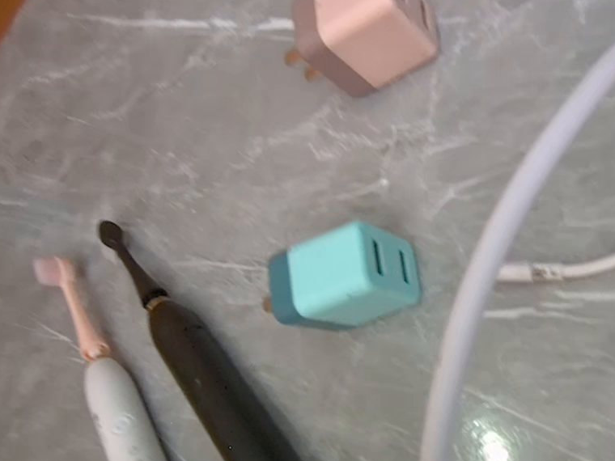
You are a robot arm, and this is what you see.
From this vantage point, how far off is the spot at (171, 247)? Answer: about 336 mm
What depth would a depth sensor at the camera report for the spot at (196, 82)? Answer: about 349 mm
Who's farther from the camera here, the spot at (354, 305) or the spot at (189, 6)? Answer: the spot at (189, 6)
